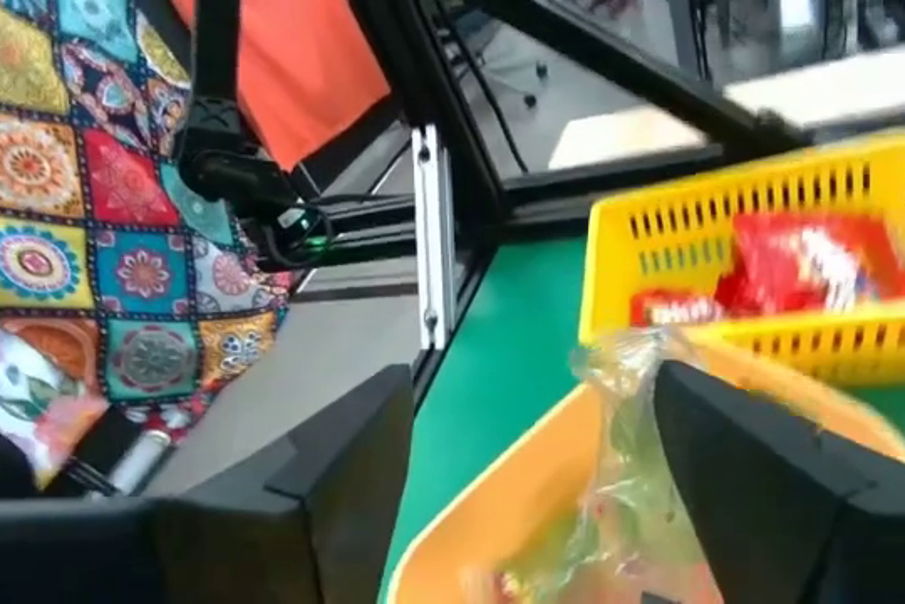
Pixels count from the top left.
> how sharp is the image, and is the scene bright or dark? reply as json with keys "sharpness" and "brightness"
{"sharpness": "somewhat blurry", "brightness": "bright"}
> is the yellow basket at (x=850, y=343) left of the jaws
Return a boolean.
False
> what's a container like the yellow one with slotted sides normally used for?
it's normally used for storing and carrying small items.
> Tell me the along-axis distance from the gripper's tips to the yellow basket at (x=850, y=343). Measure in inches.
3.6
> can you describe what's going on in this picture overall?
a dark two-fingered gripper is over a green surface, with a clear plastic bag of something between its fingers above an orange bin. a yellow slotted basket with red packets sits behind it, next to a black metal frame. on the left there's a colourful patchwork-patterned fabric, and an orange cloth hangs near the top.
